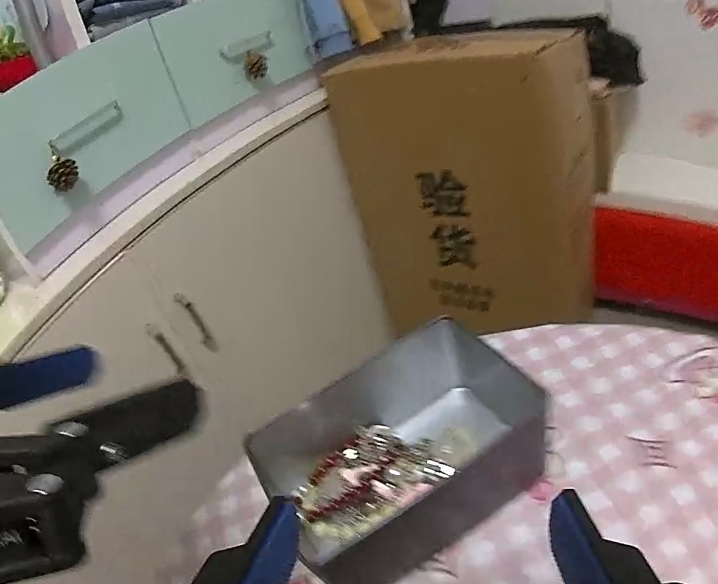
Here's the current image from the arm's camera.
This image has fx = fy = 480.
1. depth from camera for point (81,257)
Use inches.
approx. 25.1 in
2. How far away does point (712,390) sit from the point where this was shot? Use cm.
approx. 25.2 cm
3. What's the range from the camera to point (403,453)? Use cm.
approx. 27.9 cm
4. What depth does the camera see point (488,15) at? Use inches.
approx. 47.8 in
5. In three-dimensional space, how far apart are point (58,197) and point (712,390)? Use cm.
approx. 81.8 cm
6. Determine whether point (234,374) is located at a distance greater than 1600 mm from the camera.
no
